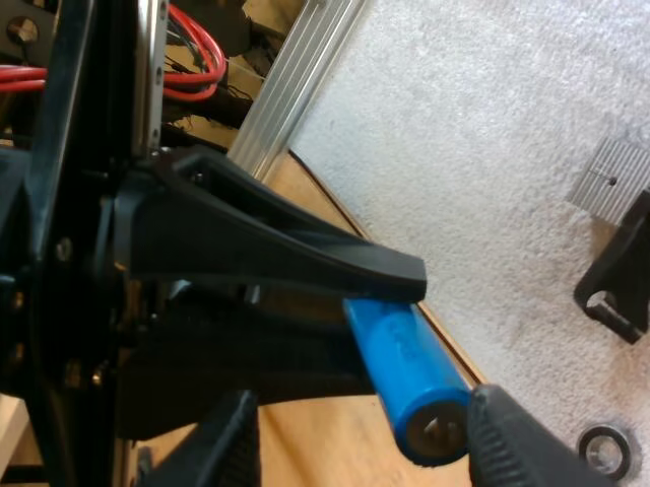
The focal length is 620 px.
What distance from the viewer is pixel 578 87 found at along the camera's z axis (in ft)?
1.227

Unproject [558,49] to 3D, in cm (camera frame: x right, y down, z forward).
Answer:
(14.1, -12.8, 39.1)

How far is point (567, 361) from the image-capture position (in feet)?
1.137

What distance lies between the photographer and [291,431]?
522mm

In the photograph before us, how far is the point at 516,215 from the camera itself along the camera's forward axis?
39.1 cm

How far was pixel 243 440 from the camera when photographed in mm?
98

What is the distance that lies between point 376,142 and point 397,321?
1.246 ft

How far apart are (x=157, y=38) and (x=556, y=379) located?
28.8cm

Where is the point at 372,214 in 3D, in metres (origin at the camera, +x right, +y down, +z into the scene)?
(0.032, -0.031, 0.497)

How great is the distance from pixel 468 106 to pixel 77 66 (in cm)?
34.1

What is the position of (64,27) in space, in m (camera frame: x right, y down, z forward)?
(-0.061, -0.051, 0.141)

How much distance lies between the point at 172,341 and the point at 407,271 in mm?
64

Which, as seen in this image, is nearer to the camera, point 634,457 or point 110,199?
point 110,199

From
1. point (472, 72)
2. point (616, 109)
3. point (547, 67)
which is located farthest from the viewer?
point (472, 72)

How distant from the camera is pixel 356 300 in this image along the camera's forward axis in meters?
0.159

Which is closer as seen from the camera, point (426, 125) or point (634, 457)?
point (634, 457)

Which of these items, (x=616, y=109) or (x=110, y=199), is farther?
(x=616, y=109)

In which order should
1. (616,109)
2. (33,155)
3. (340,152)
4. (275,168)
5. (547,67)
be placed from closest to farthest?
1. (33,155)
2. (616,109)
3. (547,67)
4. (340,152)
5. (275,168)

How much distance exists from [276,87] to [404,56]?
0.174 meters

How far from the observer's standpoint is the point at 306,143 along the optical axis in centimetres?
59.1

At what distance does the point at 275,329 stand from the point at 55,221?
0.064 m

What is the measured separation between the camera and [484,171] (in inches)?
16.38

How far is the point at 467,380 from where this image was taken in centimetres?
39.7
